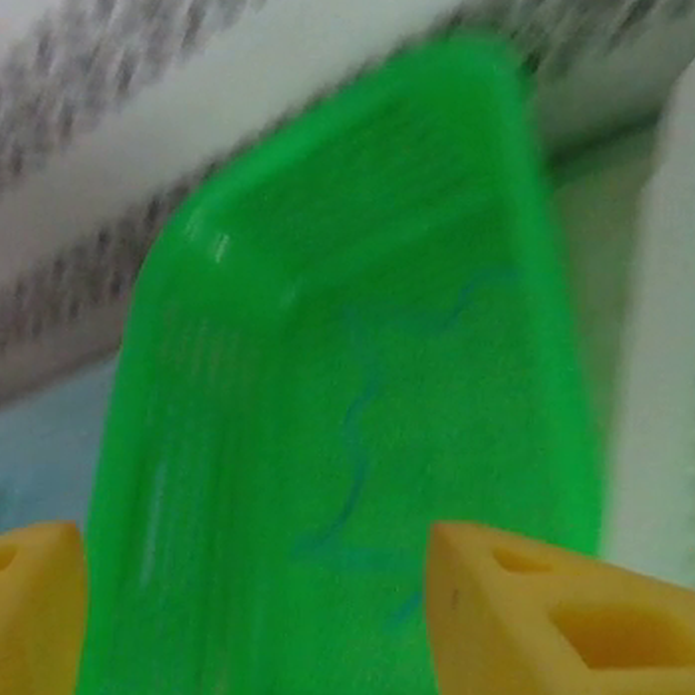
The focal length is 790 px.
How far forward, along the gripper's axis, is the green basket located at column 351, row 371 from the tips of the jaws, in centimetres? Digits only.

31.8

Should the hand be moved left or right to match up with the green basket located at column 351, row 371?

right

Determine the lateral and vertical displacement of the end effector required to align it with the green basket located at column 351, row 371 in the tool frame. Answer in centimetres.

right by 5.9; down by 18.3

